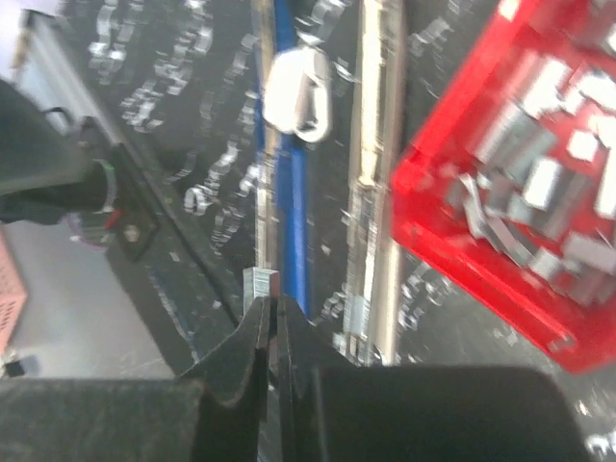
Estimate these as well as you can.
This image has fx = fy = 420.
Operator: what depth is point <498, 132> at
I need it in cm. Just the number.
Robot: 24.3
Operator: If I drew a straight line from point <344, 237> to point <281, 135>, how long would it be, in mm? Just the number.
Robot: 92
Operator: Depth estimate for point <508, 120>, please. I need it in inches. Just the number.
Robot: 9.5
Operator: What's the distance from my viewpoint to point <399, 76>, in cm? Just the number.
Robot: 27.7
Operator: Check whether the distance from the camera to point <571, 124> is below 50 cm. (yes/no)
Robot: yes
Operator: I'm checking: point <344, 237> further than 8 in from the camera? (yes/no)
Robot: yes
